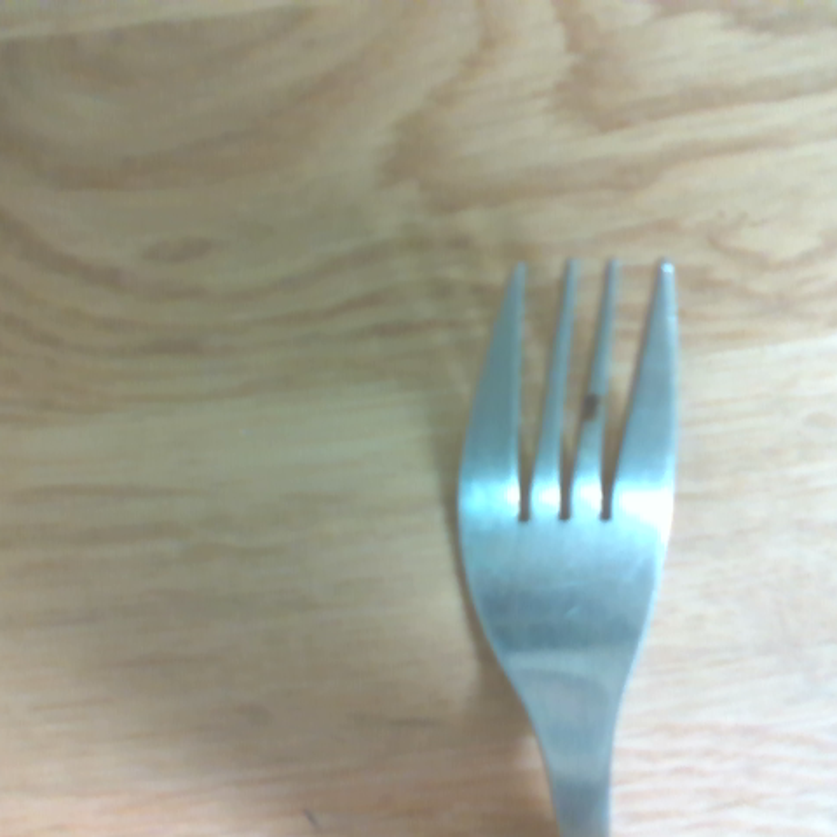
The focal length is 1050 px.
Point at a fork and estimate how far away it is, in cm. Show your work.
Position in the image: (560, 553)
Edge pixels: (460, 543), (662, 551)
Apparent size = sqrt((662 - 460)^2 + (551 - 543)^2) = 202 px
Actual size ≈ 2.7 cm
Depth = focal length * actual size / apparent size = 1050 * 2.7 / 202 = 14.0 cm
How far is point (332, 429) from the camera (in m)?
0.143
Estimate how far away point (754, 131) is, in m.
0.142
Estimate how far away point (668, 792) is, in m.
0.145
